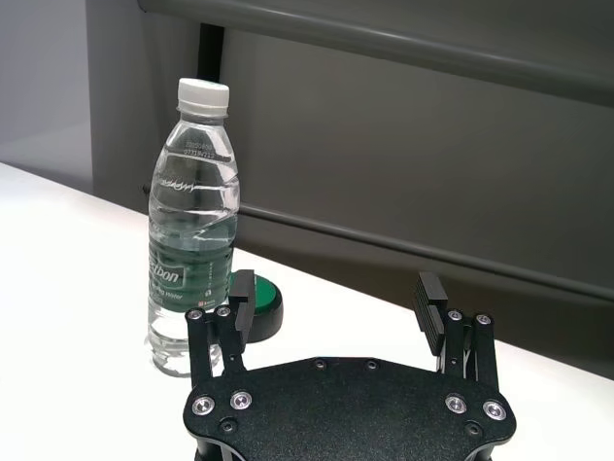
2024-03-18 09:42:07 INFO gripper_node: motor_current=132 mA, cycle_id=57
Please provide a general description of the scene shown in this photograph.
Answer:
A clear plastic bottle with a white cap and a green label stands on a white surface, close to a round black object with a green top. The open black jaws of a gripper extend into view from the bottom of the image. A grey panel with a horizontal rail forms the background.
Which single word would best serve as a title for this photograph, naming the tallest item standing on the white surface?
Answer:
Bottle
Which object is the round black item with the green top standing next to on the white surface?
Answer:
The plastic bottle
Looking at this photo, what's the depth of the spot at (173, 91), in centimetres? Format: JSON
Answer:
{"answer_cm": 80.2}
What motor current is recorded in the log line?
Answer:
The recorded motor current is 132 mA.
